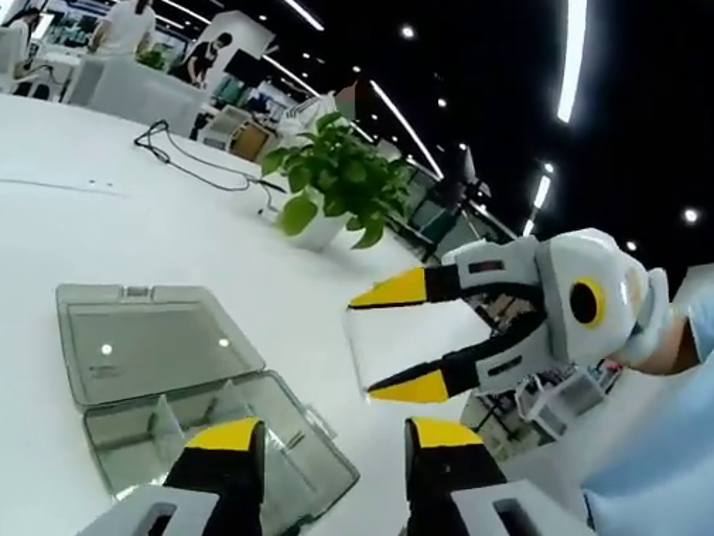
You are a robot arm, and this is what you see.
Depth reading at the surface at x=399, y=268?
1.222 meters

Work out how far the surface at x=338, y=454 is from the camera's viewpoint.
0.192 meters

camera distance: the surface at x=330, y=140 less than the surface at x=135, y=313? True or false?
False

